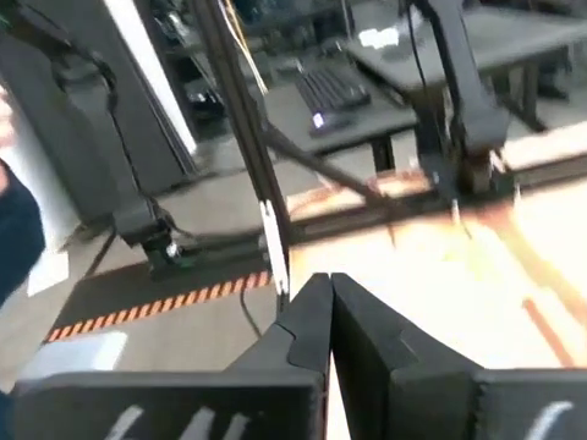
### Could you estimate how far pixel x=487, y=226 is from the camera in centimeters?
around 65.9 cm

### Tell me the distance from the viewpoint to pixel x=450, y=201. I need it in centimeters.
around 71.7 cm

### Between pixel x=577, y=193 and pixel x=209, y=27, what's closest to the camera?
pixel x=209, y=27

### Check: pixel x=522, y=27 nearer than 300 cm to camera?
yes

